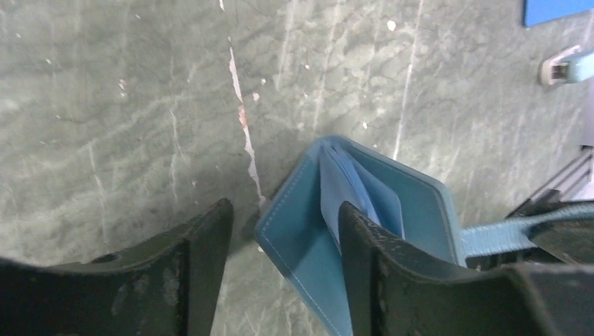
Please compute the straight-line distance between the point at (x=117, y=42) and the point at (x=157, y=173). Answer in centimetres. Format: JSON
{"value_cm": 5.4}
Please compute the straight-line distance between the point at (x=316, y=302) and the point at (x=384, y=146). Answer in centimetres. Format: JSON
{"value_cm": 11.5}
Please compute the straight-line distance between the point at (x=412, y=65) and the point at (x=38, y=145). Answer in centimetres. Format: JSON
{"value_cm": 21.8}
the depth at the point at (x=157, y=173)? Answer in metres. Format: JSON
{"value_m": 0.131}
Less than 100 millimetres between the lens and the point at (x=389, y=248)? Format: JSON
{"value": true}
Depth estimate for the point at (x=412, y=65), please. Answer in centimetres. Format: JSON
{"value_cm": 21.7}
